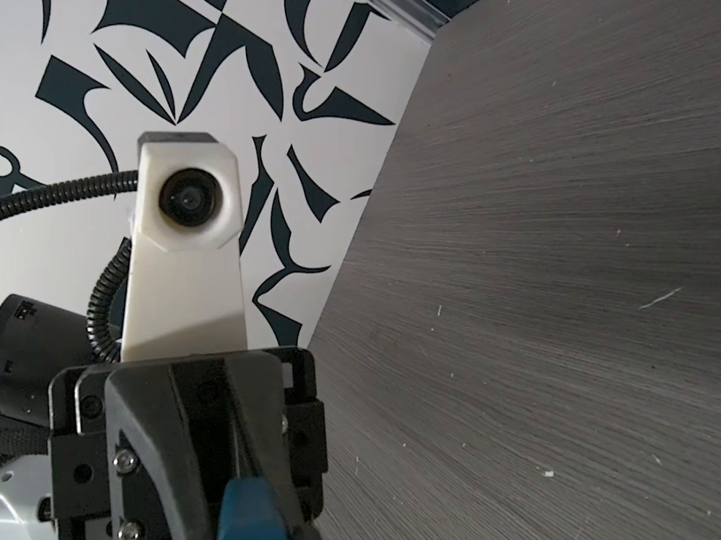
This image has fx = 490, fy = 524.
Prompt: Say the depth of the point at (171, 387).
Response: 5.6 inches

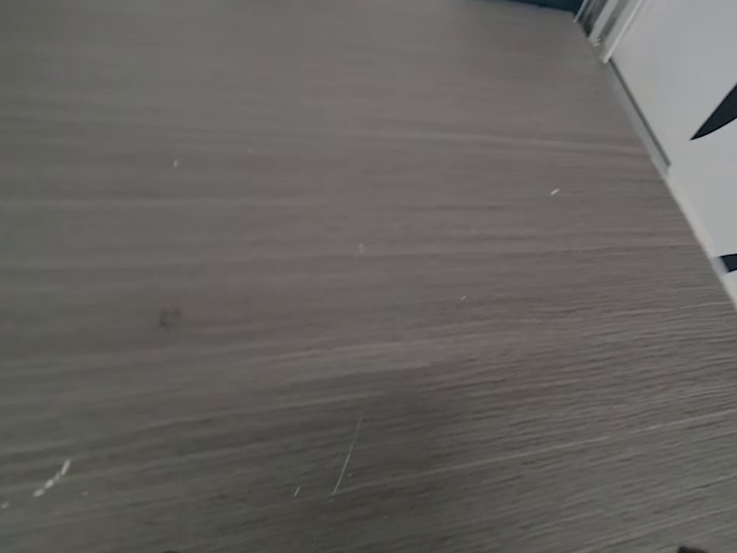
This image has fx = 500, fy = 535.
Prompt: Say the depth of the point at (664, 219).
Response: 11.6 inches

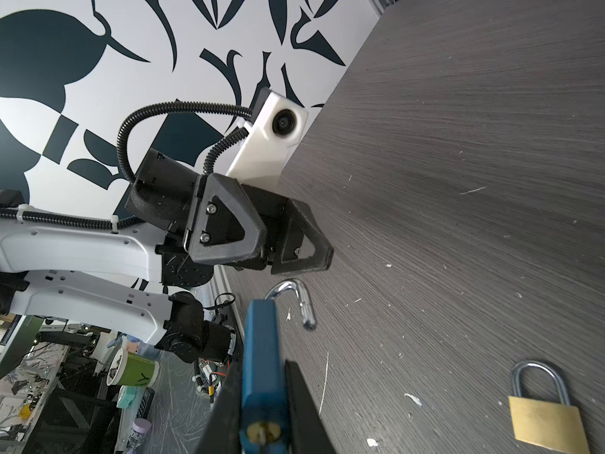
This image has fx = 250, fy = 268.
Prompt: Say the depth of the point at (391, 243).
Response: 13.8 inches

